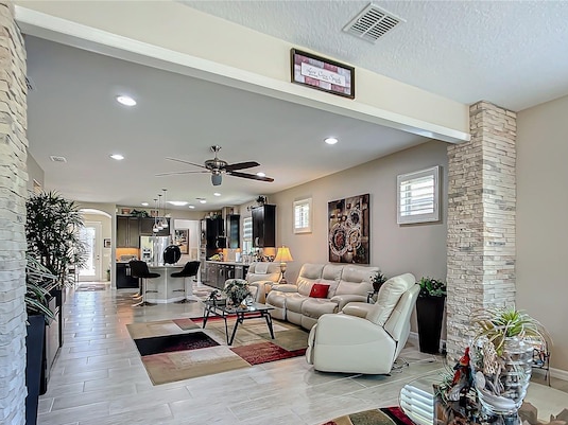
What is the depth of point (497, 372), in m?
1.665
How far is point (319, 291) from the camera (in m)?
6.395
